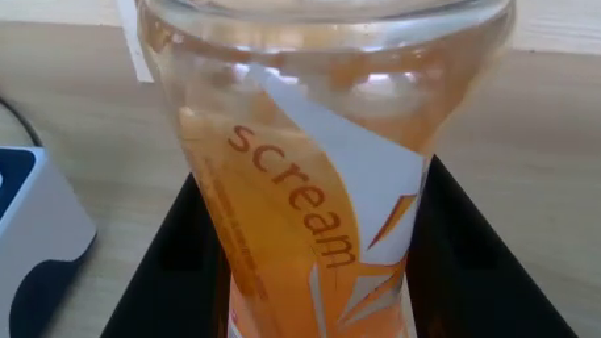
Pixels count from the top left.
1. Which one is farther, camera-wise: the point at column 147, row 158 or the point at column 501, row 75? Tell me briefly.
The point at column 501, row 75 is deeper.
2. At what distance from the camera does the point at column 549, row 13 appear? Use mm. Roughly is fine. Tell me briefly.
Approximately 342 mm.
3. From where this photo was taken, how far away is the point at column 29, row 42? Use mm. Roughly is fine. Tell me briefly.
It's 428 mm away.
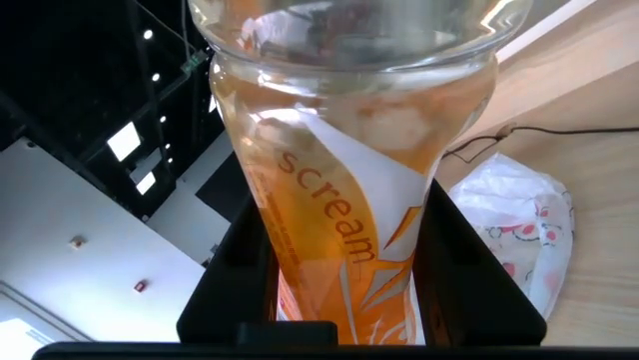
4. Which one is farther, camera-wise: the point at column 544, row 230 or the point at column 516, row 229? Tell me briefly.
The point at column 516, row 229 is deeper.
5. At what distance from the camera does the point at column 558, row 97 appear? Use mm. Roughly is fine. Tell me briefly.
Approximately 583 mm.
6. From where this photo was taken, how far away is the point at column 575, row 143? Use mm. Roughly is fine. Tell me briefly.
It's 478 mm away.
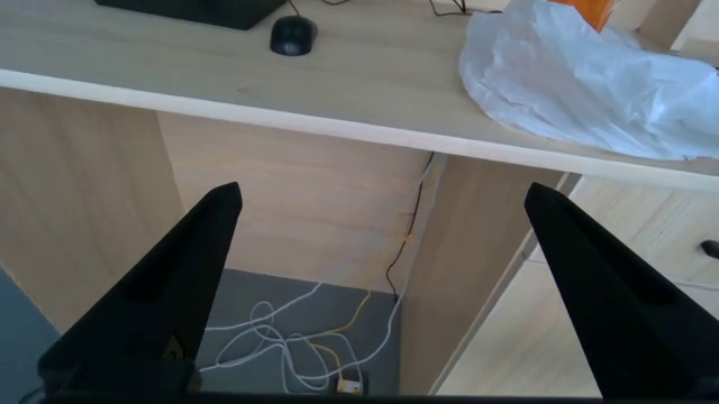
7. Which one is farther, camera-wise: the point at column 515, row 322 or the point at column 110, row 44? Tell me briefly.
The point at column 515, row 322 is deeper.
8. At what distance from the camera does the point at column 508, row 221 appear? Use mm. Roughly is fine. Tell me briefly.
Approximately 512 mm.
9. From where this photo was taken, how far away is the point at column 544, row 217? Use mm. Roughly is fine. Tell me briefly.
It's 120 mm away.
